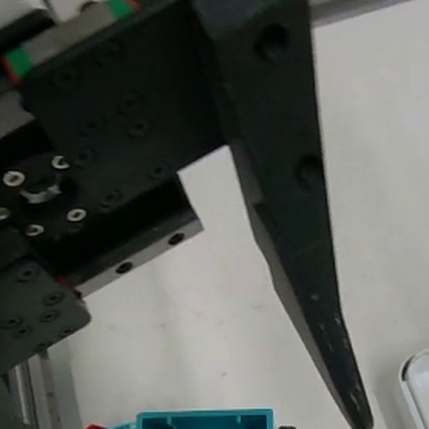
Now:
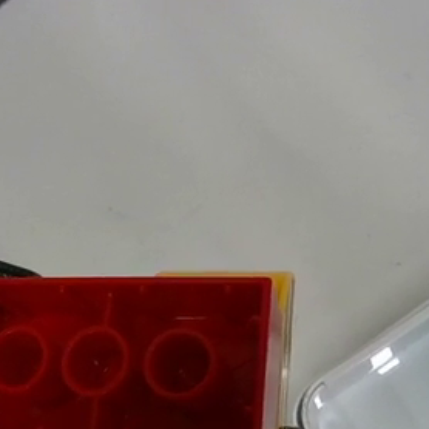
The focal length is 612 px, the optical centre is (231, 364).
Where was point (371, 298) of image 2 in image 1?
out of view
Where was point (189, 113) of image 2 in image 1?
[363, 163]
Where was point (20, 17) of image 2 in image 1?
hidden
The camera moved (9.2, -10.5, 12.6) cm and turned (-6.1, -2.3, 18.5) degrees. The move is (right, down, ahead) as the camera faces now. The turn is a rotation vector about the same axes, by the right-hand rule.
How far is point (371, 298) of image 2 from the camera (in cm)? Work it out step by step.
Same point in image 1: out of view, so can't triangulate
Depth: about 32.6 cm
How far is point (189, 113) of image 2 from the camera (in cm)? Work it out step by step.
Same point in image 1: (363, 163)
Lens distortion: small
With the camera's turn undone = (363, 163) rotated by (6.1, 2.3, -18.5) degrees = (310, 49)
Parallax in x = 310 - 189 = 121 px
Pixels from centre = 310 - 231 = 79 px
Depth = (focal length * move right - pixels from centre * move ahead) / parallax = (612 * 9.2 - 79 * 12.6) / 121 = (5630.4 - 995.4) / 121 = 4635 / 121 = 38.3 cm
